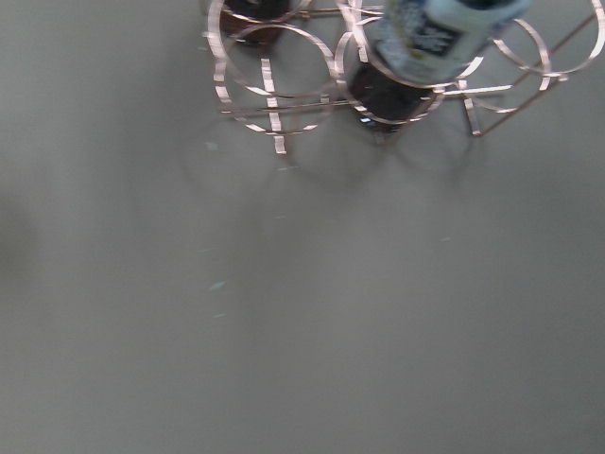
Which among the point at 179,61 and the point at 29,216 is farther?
the point at 179,61

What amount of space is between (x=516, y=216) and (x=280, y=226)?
208mm

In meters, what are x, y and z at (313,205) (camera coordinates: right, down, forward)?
(0.008, -0.019, 0.357)

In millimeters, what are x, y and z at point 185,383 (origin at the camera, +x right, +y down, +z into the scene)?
(-85, 112, 320)

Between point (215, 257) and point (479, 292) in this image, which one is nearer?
point (215, 257)

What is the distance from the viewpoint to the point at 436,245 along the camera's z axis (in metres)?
0.368

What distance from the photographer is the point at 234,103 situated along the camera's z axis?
0.366 meters

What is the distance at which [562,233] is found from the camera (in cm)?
38.9

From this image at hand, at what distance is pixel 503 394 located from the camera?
14.13 inches

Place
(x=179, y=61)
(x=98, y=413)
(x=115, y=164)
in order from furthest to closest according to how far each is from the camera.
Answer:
1. (x=179, y=61)
2. (x=115, y=164)
3. (x=98, y=413)

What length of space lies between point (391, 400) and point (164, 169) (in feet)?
0.827

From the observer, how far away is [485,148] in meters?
0.392

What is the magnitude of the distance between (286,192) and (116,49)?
0.592 ft

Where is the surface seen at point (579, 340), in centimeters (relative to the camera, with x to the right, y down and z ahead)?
(23.8, 9.5, 37.7)

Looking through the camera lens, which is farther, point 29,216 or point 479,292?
point 479,292

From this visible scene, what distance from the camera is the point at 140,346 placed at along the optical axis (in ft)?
1.048

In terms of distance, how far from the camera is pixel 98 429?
1.024 ft

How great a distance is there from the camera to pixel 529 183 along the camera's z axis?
0.391 metres

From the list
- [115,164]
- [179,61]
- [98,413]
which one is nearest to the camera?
[98,413]

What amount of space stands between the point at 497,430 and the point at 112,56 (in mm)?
434

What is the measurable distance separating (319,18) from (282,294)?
25.0 cm

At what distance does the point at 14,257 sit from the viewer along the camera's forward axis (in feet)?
1.036

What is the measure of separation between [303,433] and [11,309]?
0.229 metres
